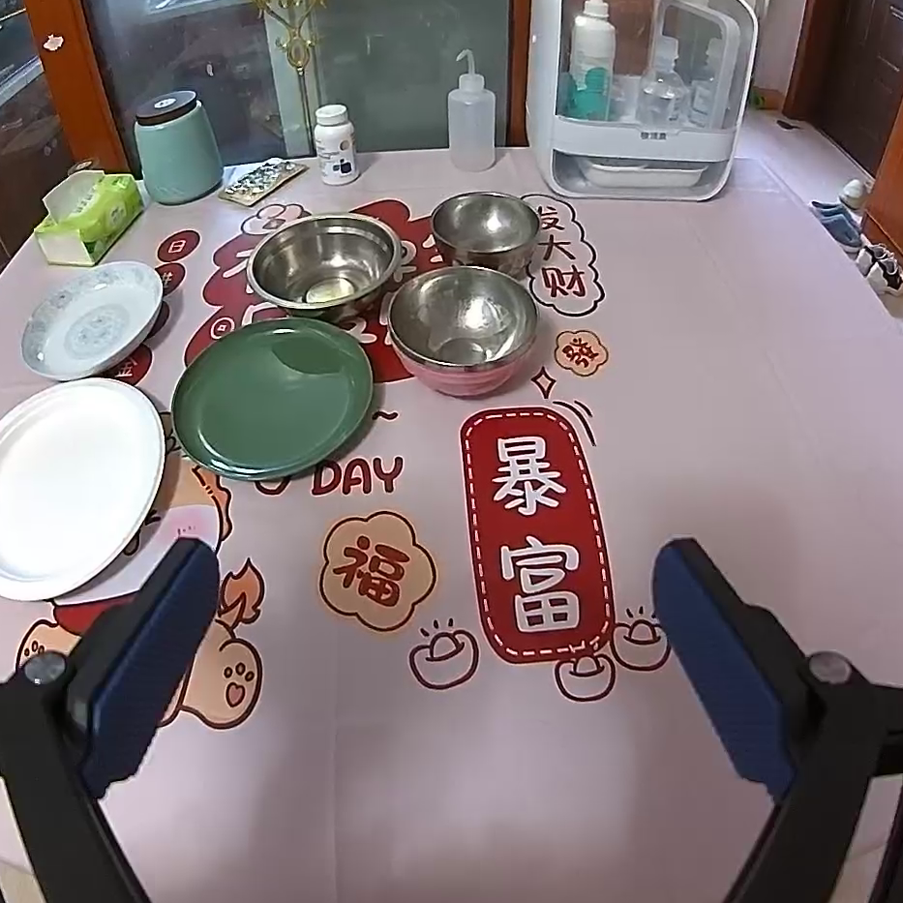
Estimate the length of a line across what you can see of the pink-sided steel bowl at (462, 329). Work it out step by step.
True size ≈ 11.8 cm
Edges: (388, 331), (539, 331)
Apparent size = 539 - 388 = 151 px
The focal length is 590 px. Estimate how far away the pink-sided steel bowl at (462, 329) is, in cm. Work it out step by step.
Depth = focal length × true size / apparent size = 590 × 11.8 / 151 = 46.1 cm
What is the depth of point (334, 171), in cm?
72.0
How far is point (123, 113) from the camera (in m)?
0.747
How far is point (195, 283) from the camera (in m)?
0.613
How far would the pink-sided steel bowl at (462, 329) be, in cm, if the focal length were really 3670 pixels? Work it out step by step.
Depth = focal length × true size / apparent size = 3670 × 11.8 / 151 = 286.8 cm
